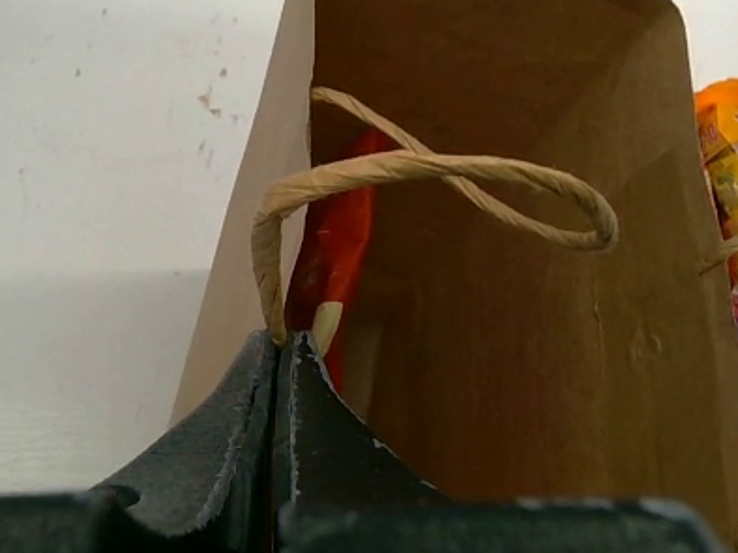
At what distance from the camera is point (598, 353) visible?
261 mm

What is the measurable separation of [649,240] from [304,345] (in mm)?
155

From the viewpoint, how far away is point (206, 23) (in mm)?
556

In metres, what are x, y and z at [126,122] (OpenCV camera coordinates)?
(-0.172, -0.108, 0.501)

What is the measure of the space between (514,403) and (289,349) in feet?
0.623

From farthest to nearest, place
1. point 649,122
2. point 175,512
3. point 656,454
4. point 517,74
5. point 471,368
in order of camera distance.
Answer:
point 471,368, point 517,74, point 649,122, point 656,454, point 175,512

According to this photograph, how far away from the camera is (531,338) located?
0.973ft

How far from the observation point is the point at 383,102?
291 millimetres

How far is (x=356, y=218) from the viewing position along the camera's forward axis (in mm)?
291

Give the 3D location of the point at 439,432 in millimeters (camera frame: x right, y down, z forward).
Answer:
(33, 75, 363)

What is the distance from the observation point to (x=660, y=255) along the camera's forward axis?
24.3 centimetres

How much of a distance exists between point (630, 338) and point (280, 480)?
0.195m

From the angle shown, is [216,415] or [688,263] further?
[688,263]

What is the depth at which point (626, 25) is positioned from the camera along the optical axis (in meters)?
0.257

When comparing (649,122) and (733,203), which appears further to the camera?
(733,203)

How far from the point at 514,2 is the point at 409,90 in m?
0.054

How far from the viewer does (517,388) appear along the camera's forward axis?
0.302 m

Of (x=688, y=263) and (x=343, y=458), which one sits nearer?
(x=343, y=458)

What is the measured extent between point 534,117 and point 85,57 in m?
0.364

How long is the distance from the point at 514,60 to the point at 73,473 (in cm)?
32.0

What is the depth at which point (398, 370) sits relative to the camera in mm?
416

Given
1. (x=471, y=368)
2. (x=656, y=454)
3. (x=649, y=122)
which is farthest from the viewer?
(x=471, y=368)

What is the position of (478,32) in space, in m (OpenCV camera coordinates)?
(0.040, -0.088, 0.261)
